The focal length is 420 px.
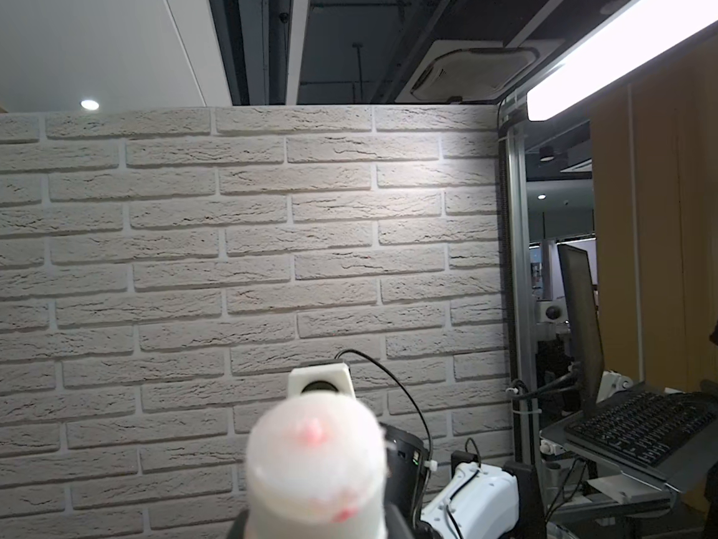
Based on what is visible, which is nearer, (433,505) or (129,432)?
(433,505)

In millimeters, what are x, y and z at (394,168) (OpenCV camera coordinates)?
(55, -155, 706)

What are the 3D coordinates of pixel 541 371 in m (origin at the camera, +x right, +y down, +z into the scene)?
(0.306, 0.164, 0.745)

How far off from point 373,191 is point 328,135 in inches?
4.38

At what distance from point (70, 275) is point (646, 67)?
0.79 meters

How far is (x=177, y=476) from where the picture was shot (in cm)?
62.8

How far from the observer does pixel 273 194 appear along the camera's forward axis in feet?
2.17

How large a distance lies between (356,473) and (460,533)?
15.93 inches

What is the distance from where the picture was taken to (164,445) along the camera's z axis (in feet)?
2.05

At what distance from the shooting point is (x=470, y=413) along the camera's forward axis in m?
0.73

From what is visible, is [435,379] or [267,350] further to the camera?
[435,379]

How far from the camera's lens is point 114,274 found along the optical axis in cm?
61.4

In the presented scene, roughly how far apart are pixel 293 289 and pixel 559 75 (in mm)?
463

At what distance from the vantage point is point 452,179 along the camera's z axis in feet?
2.39

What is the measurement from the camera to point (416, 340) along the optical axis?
0.71 m

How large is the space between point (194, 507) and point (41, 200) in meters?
0.50

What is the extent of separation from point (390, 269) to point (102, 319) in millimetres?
460

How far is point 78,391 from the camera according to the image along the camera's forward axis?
0.60m

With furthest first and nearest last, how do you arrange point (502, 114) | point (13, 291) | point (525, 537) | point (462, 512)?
point (502, 114), point (13, 291), point (525, 537), point (462, 512)

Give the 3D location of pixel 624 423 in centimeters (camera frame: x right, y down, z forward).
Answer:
(43.5, 24.0, 73.4)

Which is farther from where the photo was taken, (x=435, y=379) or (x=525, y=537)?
(x=435, y=379)

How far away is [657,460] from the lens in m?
0.64

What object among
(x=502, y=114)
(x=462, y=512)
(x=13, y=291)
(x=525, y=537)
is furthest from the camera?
(x=502, y=114)
